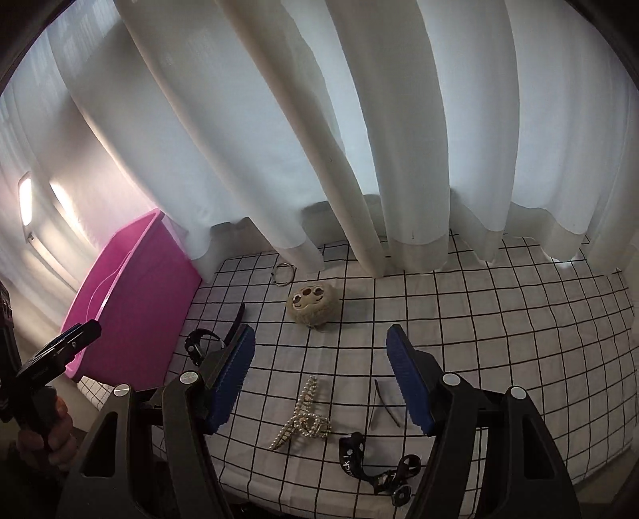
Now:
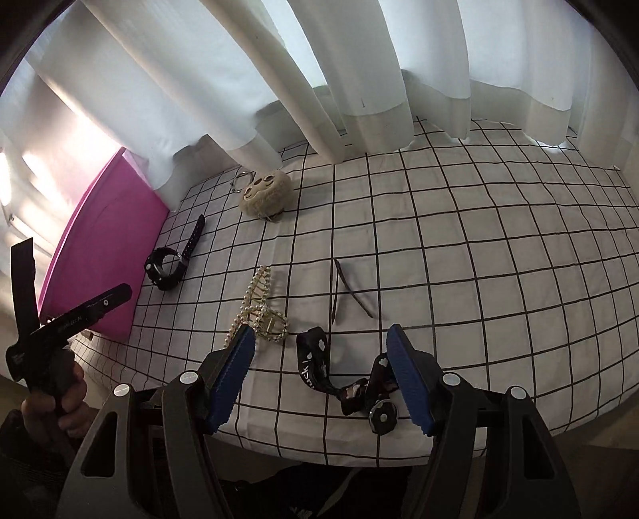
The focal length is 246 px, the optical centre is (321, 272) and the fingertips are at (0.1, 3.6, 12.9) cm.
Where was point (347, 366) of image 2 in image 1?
[377, 460]
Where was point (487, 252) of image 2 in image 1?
[493, 377]
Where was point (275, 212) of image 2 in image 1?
[321, 323]
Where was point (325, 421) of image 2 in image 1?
[356, 497]
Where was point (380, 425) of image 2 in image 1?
[398, 500]
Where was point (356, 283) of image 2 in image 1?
[390, 399]
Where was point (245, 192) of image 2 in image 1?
[293, 299]
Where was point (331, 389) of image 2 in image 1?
[365, 477]
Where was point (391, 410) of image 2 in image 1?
[407, 490]
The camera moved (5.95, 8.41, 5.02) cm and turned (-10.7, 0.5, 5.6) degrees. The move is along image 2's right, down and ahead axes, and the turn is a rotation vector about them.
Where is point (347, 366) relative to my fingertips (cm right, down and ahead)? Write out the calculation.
Same point in image 1: (377, 460)
Lens distortion: too large to triangulate
Estimated depth: about 20.7 cm
Right of the camera: about 2.4 cm
Down from the camera: about 8.3 cm
Offset = (right, down, depth) - fingertips = (2.4, 8.3, 20.7) - (0.1, 3.6, 12.9) = (2.3, 4.7, 7.8) cm
Between the fingers? no
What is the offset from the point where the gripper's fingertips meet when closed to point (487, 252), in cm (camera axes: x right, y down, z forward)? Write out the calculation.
Same point in image 1: (493, 377)
Lens distortion: too large to triangulate
Estimated depth: about 20.2 cm
Right of the camera: about 16.5 cm
Down from the camera: about -2.0 cm
Offset = (right, down, depth) - fingertips = (16.5, -2.0, 20.2) - (0.1, 3.6, 12.9) = (16.4, -5.6, 7.3) cm
Between the fingers? no
